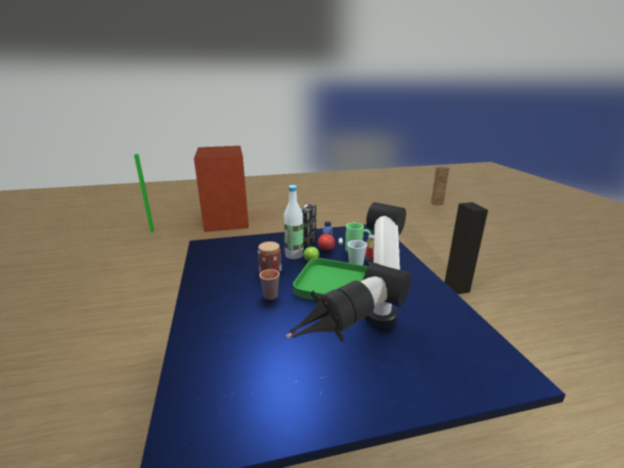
For this image, is the box located at <309, 224> less than 3 metres away from the camera?

Yes

Please report the distance between the lens and the jar located at <269, 257>.

I'd say 1.28 metres.

Would you say the spot at <546, 336> or the bottle located at <370, 248> is farther from the camera?

I'd go with the spot at <546, 336>.

Estimate how far from the lens the spot at <321, 275> is.

Looks like 1.31 metres.

What's the distance between the spot at <278, 257> and the box located at <309, 224>?

Close to 0.26 metres.

What is the distance between the camera and the spot at <278, 257>?

1.31 metres, roughly.

